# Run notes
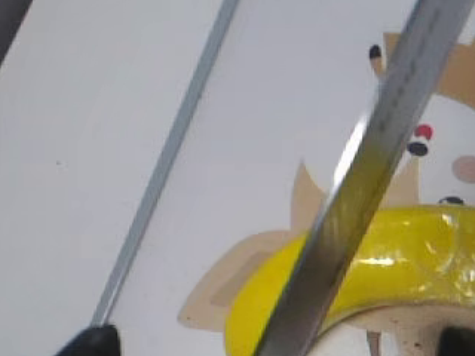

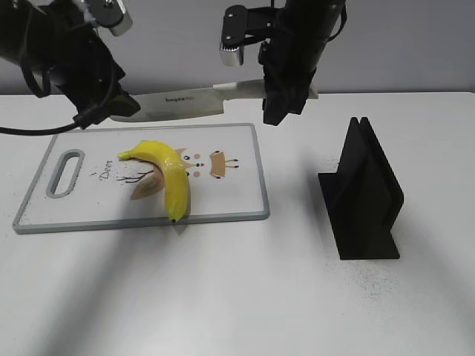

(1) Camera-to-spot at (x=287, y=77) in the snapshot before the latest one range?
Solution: Maybe 328 millimeters.
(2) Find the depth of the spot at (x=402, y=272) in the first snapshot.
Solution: 249 millimeters.
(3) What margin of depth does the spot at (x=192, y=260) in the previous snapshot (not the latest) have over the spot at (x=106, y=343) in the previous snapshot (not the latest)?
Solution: The spot at (x=192, y=260) in the previous snapshot (not the latest) is 210 millimeters farther back.
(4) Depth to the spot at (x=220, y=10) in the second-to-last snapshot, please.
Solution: The depth is 352 millimeters.
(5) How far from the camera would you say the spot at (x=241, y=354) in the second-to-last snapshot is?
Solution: Around 275 millimeters.
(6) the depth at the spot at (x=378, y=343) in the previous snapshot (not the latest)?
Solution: It's roughly 276 millimeters from the lens.
